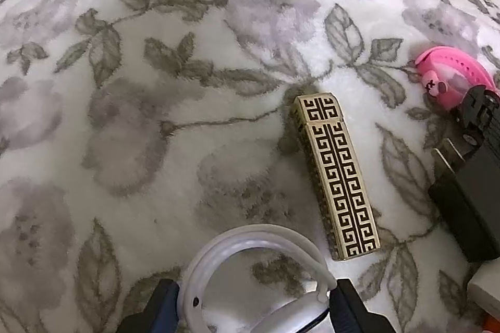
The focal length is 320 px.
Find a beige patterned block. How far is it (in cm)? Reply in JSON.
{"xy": [324, 136], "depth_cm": 14.5}
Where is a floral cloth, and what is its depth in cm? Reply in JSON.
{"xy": [75, 103], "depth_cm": 15.2}
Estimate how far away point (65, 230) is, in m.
0.140
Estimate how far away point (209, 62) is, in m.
0.163
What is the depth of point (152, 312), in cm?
9.3
